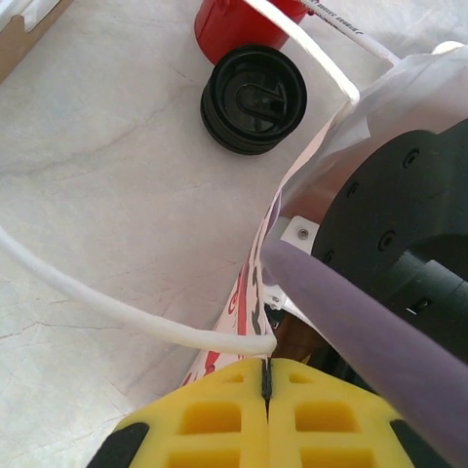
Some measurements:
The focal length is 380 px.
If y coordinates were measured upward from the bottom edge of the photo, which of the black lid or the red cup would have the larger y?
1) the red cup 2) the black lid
1
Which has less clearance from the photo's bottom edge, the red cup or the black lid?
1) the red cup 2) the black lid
2
